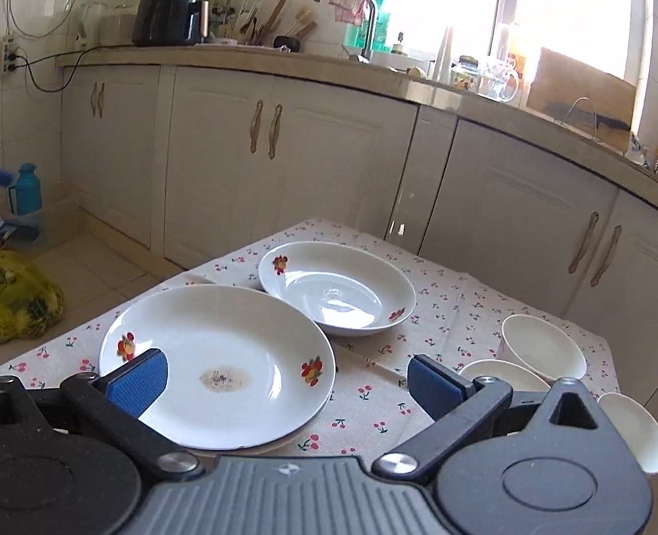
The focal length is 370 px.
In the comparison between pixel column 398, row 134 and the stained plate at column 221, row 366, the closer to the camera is the stained plate at column 221, row 366.
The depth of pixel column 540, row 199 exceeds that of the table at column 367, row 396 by 0.366 m.
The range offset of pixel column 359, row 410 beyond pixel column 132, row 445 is 0.240 m.
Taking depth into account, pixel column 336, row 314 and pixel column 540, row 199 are 0.546 m apart.
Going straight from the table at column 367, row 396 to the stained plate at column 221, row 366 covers 0.130 m.
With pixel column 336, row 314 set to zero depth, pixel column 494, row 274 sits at 0.368 m.
